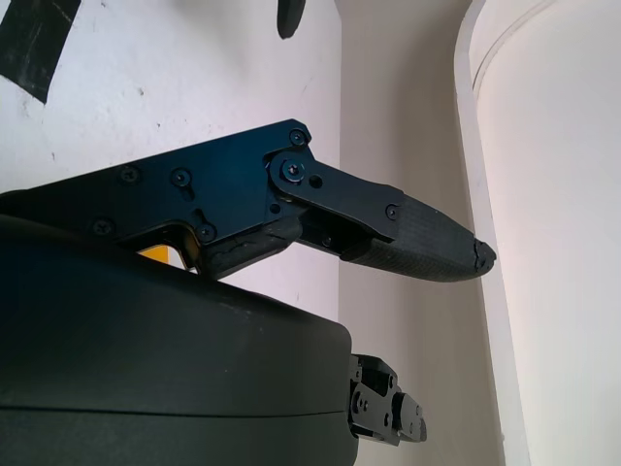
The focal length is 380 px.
> Which is further off, point (278, 230) or point (587, 375)? Tell me briefly.
Looking at point (278, 230) and point (587, 375), the one further back is point (587, 375).
> Is it point (305, 258) or point (558, 316) that's farther from the camera? Tell me briefly.
Between point (305, 258) and point (558, 316), the object deeper in the scene is point (558, 316).
> What's the depth to point (524, 397)? Tell me briefly.
The camera is separated from point (524, 397) by 67.5 centimetres.
> At what distance from the camera does point (523, 369) appear? Tell me briefly.
The z-distance from the camera to point (523, 369) is 69.3 centimetres.
> How far is point (491, 325) from where the picture was taken? Tell me briefly.
From where the picture was taken, point (491, 325) is about 62.7 centimetres away.
> Next, the distance between point (491, 325) and point (587, 375). Tell me briefly.
A straight line from point (491, 325) to point (587, 375) would be 21.5 centimetres long.
